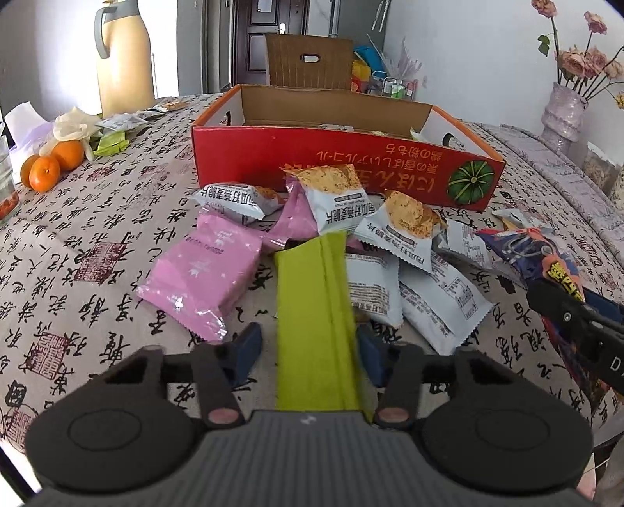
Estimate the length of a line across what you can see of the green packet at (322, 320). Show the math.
Real size ≈ 4.0 cm
Endpoints: (277, 322), (355, 320)
Apparent size = √((355 - 277)² + (322 - 320)²) = 78 px
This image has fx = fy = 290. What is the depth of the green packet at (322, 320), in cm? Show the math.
Distance = focal length · real size / apparent size = 290 · 4.0 / 78 = 14.9 cm
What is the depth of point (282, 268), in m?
0.180
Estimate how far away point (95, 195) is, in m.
0.271
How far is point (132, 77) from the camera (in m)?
0.464
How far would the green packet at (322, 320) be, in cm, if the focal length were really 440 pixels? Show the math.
Distance = focal length · real size / apparent size = 440 · 4.0 / 78 = 22.6 cm
